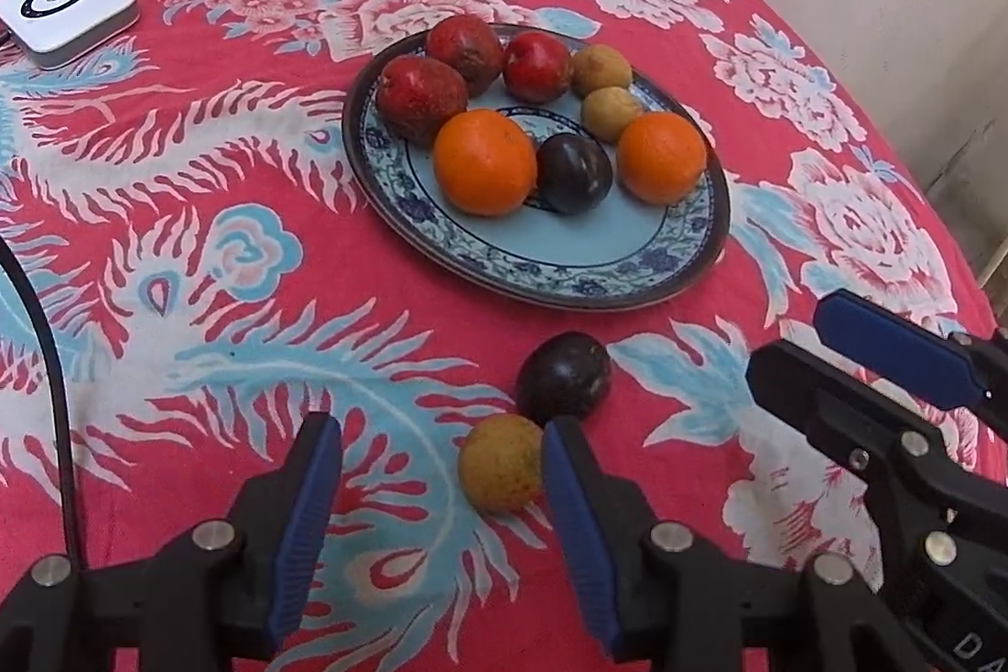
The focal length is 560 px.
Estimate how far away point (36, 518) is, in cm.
11.3
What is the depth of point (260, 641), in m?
0.063
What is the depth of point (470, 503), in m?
0.137
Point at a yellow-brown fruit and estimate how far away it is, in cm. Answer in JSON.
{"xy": [503, 462], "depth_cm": 12.4}
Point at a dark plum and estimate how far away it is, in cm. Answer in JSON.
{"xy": [574, 175], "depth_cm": 17.5}
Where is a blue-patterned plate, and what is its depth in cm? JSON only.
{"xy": [552, 262], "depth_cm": 17.8}
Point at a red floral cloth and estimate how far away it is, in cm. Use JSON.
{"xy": [113, 227], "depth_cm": 16.4}
